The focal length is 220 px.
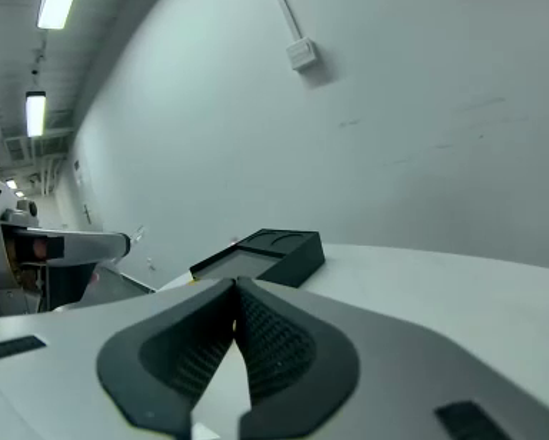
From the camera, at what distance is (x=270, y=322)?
86 millimetres

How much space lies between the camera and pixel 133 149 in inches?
53.37

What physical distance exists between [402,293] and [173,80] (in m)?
1.29

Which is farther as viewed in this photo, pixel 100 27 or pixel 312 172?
pixel 100 27

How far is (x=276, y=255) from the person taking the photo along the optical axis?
1.607 feet

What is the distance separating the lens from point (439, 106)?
488 millimetres

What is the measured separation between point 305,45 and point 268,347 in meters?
0.77

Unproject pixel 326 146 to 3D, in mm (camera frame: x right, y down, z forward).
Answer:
(181, -242, 696)

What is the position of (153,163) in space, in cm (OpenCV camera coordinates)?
(-80.5, -35.6, 126.4)

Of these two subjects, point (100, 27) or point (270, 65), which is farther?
point (100, 27)

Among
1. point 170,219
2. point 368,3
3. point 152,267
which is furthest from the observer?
point 152,267

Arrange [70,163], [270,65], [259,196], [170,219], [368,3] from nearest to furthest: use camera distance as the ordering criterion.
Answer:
[368,3]
[270,65]
[259,196]
[170,219]
[70,163]

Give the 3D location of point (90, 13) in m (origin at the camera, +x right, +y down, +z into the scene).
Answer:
(-1.504, -1.654, 0.867)

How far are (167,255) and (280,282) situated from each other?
139.3cm

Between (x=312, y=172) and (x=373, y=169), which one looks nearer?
(x=373, y=169)

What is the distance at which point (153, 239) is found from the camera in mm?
1610

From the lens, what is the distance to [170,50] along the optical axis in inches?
33.77

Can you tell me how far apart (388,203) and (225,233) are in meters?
0.77

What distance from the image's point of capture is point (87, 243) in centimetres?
15.9

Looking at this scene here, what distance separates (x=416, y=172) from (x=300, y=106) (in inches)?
16.92

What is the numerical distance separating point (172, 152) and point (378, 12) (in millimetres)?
1171

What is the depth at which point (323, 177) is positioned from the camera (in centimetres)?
74.5

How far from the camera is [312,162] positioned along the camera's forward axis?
2.440ft
